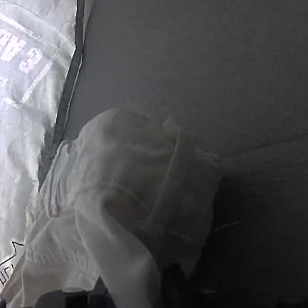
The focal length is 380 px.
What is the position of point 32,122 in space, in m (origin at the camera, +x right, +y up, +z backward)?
(-0.139, 0.037, -0.420)

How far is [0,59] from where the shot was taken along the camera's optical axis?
39.8cm

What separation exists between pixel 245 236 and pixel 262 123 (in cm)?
5.2

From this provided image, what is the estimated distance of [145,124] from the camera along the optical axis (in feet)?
0.46

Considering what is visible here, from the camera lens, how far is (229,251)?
6.67 inches

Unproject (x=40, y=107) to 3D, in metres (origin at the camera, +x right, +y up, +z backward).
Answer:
(-0.129, 0.054, -0.422)

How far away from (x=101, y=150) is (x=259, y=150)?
0.07m

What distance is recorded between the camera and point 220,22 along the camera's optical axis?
214 mm

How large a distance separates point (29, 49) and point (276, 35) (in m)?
0.32

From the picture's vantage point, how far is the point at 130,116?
0.14m

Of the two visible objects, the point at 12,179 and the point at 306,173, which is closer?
the point at 306,173

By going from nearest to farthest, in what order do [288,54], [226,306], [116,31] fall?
[226,306] → [288,54] → [116,31]

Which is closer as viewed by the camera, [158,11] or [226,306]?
[226,306]

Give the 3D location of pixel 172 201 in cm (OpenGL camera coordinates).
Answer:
(0.6, -1.6, -12.8)

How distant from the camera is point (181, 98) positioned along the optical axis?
9.15 inches

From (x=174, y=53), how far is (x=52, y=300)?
0.20 metres

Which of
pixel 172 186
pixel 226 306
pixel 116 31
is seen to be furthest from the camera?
pixel 116 31

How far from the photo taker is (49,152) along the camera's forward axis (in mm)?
421

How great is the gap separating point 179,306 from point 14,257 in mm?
369

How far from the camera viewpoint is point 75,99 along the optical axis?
41.4 centimetres

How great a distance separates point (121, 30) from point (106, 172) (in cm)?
24.7

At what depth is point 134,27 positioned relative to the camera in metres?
0.32

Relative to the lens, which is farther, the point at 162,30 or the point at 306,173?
the point at 162,30
